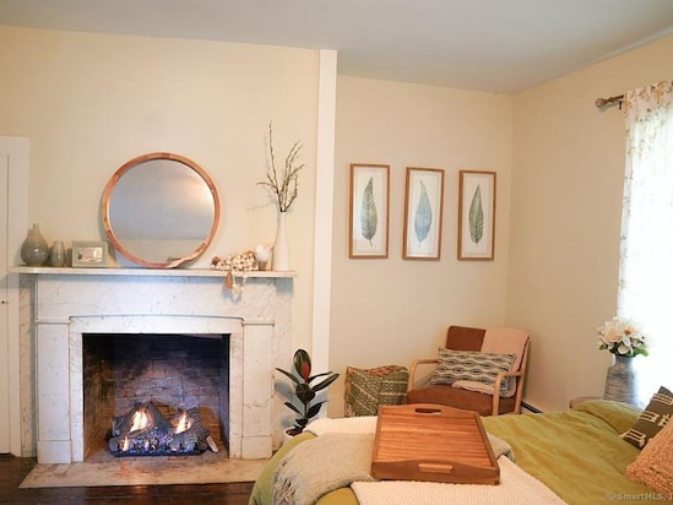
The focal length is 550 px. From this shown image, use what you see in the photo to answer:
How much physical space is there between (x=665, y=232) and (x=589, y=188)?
74cm

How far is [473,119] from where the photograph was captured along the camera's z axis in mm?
4630

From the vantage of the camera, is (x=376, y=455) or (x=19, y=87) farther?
(x=19, y=87)

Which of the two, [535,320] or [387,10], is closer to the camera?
[387,10]

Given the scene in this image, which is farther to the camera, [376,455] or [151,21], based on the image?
[151,21]

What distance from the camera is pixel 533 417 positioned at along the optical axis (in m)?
2.45

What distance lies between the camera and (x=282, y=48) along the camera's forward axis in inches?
142

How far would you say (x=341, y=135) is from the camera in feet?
14.3

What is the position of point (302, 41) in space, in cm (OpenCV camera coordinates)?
(-22, -135, 347)

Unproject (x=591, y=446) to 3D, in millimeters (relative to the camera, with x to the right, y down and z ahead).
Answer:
(991, 756, 2140)

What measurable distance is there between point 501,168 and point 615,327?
195 cm

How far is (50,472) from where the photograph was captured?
3222mm

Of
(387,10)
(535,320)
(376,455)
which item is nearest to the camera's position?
(376,455)

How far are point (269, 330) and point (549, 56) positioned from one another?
2602 mm

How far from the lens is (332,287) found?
4422 mm

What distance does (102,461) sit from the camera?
3401 mm

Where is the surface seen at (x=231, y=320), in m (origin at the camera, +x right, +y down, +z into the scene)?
(-0.68, 0.44, 3.51)

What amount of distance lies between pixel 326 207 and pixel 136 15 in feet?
5.27

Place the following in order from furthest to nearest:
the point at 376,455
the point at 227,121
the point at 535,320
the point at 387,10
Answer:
1. the point at 535,320
2. the point at 227,121
3. the point at 387,10
4. the point at 376,455

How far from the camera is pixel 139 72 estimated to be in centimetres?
347

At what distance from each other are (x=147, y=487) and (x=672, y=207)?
11.0 ft

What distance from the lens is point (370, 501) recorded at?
1.56 m

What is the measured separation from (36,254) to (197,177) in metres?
1.08
